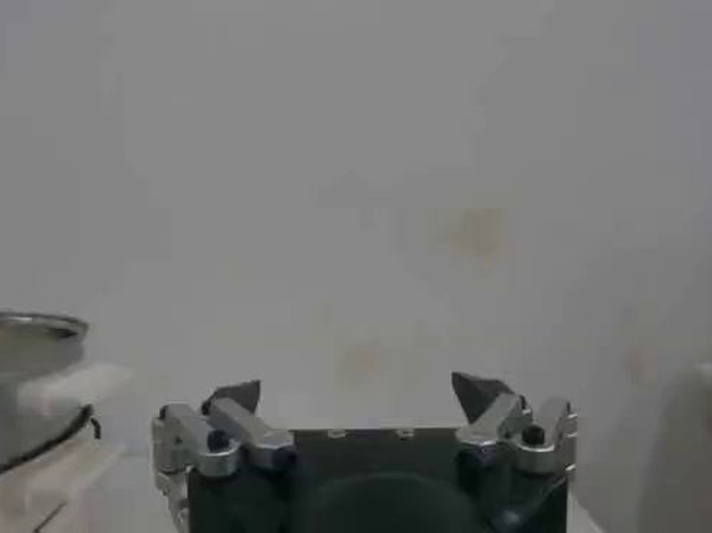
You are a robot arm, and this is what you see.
By my estimate, point (319, 325) is 64.2 cm from the camera.
In this image, the depth of point (51, 283) is roughly 63.5 cm.
The camera's distance to point (253, 359) comes out to 64.2 cm.
The camera sees point (186, 207) at a depth of 63.1 cm.
From where the picture was taken, point (238, 241) is about 63.4 cm away.
Measured point to point, point (238, 241) and point (657, 326) are 58.3 cm apart.
